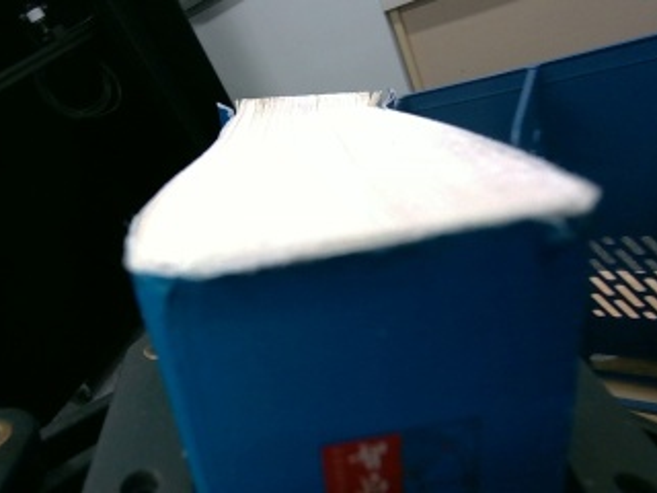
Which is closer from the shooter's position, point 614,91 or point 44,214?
point 614,91

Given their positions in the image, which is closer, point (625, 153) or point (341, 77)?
point (625, 153)

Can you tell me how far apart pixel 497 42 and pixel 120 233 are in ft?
4.547

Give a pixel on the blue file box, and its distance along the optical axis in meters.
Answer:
[639,185], 0.294 meters

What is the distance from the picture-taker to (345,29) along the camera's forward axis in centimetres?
144.8

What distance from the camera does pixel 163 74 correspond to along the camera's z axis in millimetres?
1454

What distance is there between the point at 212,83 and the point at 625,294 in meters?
1.435

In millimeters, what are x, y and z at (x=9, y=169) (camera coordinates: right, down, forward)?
(-935, -227, 1215)

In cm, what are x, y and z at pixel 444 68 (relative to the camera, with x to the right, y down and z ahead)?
(35.7, -55.3, 142.4)

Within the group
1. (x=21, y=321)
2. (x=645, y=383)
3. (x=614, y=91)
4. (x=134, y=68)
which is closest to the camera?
(x=614, y=91)

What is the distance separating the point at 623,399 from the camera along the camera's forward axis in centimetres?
37.5

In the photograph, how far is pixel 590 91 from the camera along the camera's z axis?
26.7 cm

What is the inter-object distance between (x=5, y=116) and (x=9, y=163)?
0.135 metres

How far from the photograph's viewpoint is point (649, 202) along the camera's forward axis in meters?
0.299

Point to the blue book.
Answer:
(364, 348)

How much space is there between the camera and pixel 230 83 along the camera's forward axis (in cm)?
170.3

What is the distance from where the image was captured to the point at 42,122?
4.219ft

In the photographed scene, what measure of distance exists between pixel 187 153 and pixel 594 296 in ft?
4.917

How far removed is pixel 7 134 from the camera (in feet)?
3.939
